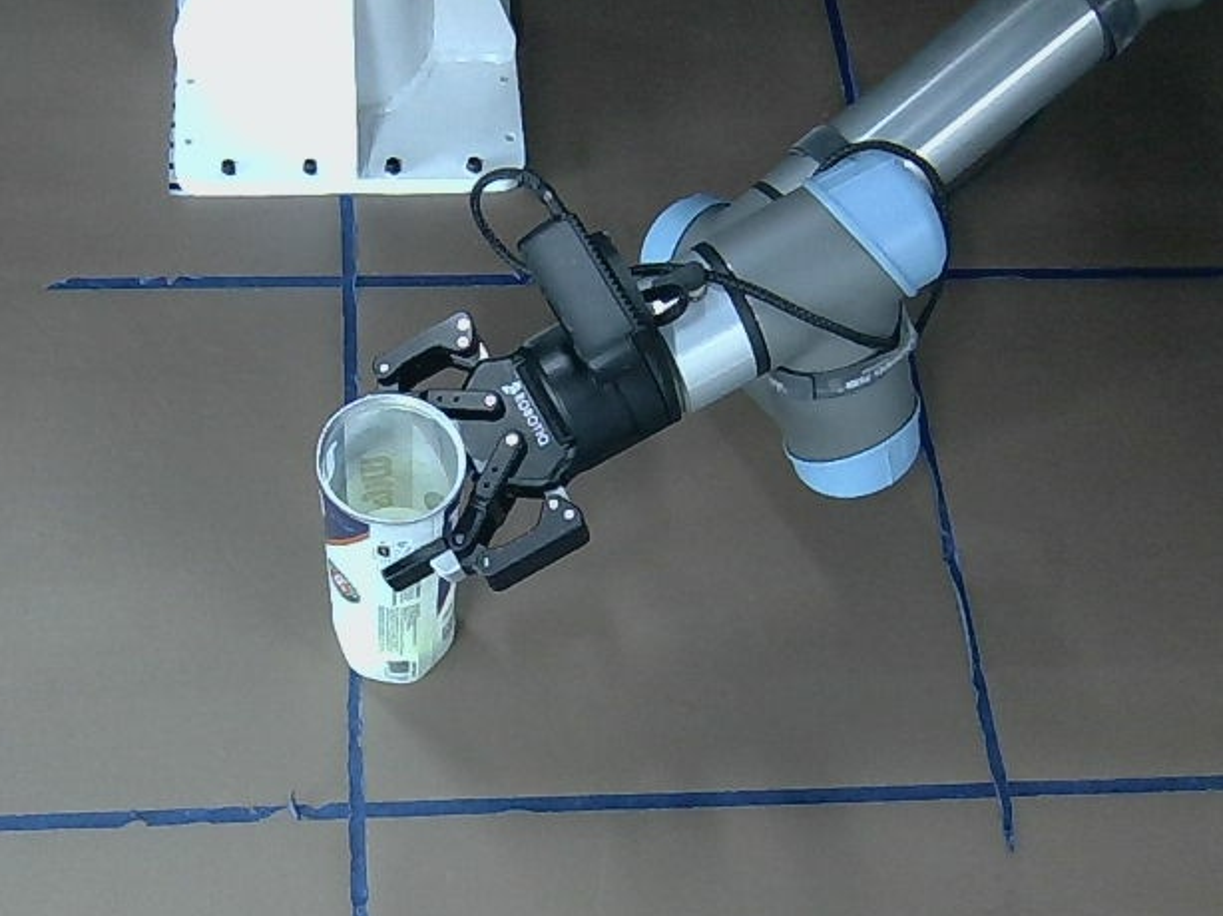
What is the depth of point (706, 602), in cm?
90.6
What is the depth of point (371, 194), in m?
1.026
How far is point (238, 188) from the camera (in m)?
1.016
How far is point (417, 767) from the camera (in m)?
0.845
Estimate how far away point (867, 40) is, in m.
1.122
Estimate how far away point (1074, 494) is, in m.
0.954
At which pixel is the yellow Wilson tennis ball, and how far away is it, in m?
(379, 474), 0.765 m
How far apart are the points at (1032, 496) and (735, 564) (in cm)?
22.0
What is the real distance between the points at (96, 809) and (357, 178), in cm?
50.2
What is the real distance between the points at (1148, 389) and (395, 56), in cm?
59.9
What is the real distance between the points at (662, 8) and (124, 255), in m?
0.488
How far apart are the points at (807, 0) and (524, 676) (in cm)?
65.5
